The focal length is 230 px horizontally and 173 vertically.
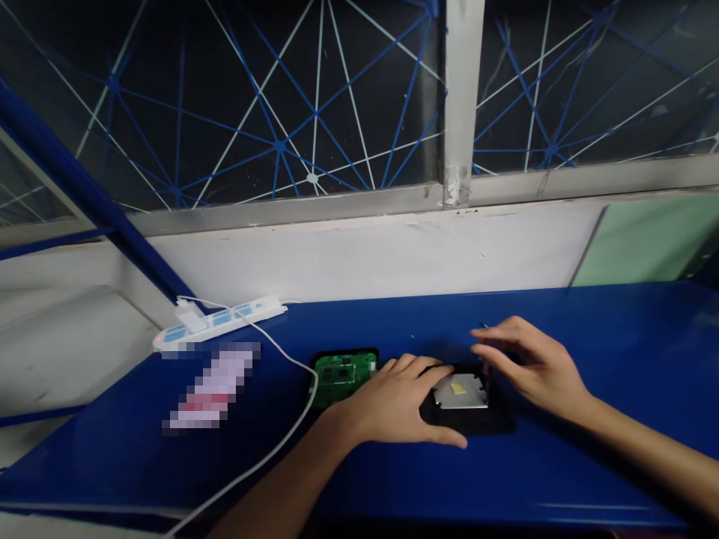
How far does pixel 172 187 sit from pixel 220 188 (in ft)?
0.342

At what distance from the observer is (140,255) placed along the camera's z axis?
52.9cm

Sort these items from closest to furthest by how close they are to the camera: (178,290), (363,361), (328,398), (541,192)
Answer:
(328,398)
(363,361)
(541,192)
(178,290)

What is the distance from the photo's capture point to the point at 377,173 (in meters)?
0.463

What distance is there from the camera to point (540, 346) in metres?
0.206

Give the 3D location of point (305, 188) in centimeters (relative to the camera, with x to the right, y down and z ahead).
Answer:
(-11.2, -22.5, 50.2)

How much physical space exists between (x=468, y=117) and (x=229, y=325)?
0.692 m

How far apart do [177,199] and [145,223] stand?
0.450ft

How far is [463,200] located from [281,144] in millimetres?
383

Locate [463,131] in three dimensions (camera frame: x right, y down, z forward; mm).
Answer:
(183, -318, 389)

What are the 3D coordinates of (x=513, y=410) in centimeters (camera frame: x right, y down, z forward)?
(18.6, 22.4, 27.1)

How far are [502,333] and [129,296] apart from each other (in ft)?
2.996

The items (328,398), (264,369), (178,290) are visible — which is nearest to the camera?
(328,398)

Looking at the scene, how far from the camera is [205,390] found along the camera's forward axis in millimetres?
371

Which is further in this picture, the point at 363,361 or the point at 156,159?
the point at 156,159

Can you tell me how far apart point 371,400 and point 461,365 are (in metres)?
0.161

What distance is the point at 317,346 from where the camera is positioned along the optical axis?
0.431m

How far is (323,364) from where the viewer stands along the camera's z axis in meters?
0.388

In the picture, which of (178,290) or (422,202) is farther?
(178,290)

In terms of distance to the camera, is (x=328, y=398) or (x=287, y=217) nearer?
(x=328, y=398)

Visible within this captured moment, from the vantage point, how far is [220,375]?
39.1 cm

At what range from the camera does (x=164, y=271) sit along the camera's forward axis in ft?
1.833

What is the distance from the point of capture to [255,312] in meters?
0.548
